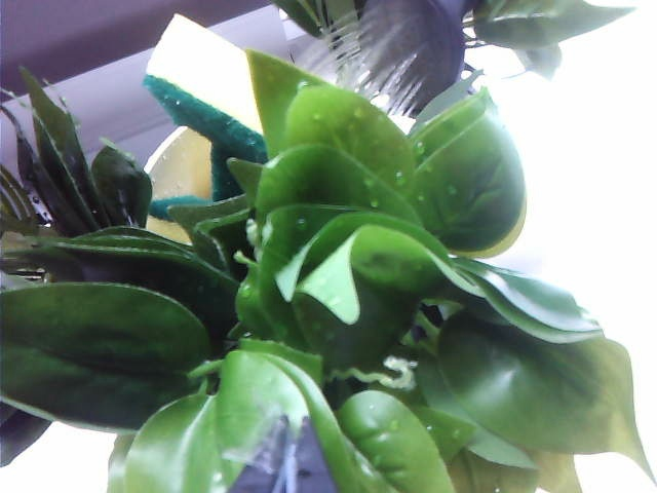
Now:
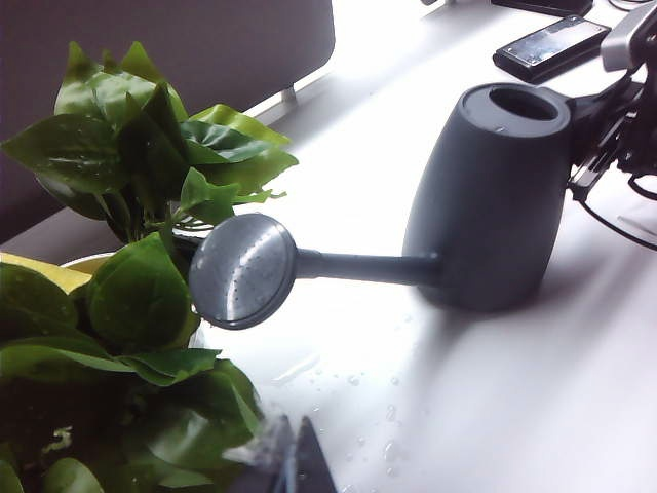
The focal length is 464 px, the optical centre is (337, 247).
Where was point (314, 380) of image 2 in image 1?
hidden
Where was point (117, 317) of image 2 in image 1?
[435, 201]
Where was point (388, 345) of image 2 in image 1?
[583, 285]
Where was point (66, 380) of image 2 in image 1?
[387, 279]
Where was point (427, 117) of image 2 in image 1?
out of view
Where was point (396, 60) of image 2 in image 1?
out of view
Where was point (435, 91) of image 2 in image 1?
out of view
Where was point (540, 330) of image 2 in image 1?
out of view
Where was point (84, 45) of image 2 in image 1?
out of view
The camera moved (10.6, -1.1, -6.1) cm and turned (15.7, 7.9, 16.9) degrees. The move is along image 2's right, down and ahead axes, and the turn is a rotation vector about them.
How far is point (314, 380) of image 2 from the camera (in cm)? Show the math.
Match in image 1: hidden, so can't triangulate
Depth by eye ≈ 41.3 cm
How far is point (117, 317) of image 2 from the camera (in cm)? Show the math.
Match in image 1: (435, 201)
Lens distortion: small
Corrected for the turn = (435, 201) rotated by (-15.7, -7.9, -16.9) degrees = (372, 310)
Shift in x = 372 − 117 = 255 px
Pixels from centre = 372 − 337 = 35 px
Depth = (focal length × move right − pixels from centre × move ahead) ÷ shift = (464 × 10.6 − 35 × (-6.1)) ÷ 255 = (4918.4 − (-213.5)) ÷ 255 = 5131.9 ÷ 255 = 20.1 cm
